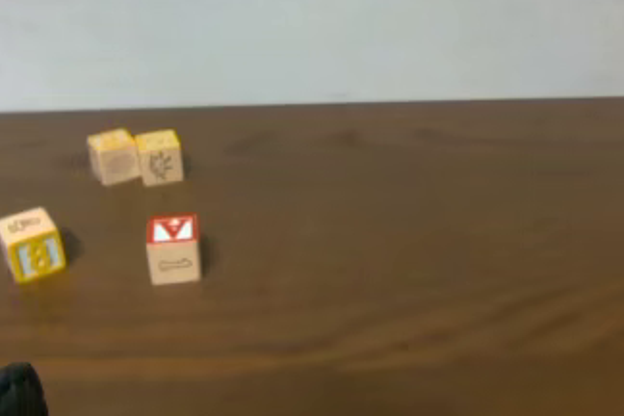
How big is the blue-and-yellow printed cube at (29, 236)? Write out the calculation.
Physical size: about 4.1 cm
Edge pixels: (21, 212), (44, 276)
Size in the image = sqrt((44 - 21)^2 + (276 - 212)^2) = 68 px
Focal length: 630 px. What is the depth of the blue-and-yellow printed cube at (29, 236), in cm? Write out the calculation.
Distance from the camera = focal length * physical size / size in the image = 630 * 4.1 / 68 = 38.0 cm
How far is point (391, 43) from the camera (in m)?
0.59
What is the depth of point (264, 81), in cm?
59.3
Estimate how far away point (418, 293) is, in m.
0.38
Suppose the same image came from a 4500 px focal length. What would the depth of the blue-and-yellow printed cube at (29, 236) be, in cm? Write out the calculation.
Distance from the camera = focal length * physical size / size in the image = 4500 * 4.1 / 68 = 271.3 cm
